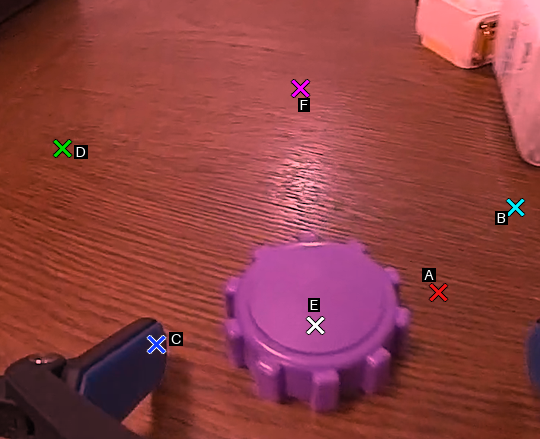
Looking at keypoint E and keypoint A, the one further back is keypoint A.
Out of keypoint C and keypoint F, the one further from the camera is keypoint F.
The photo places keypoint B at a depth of 205 mm.
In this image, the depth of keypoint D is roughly 240 mm.
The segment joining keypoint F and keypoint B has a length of 118 mm.
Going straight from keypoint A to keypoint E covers 50 mm.
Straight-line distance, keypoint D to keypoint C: 137 mm.
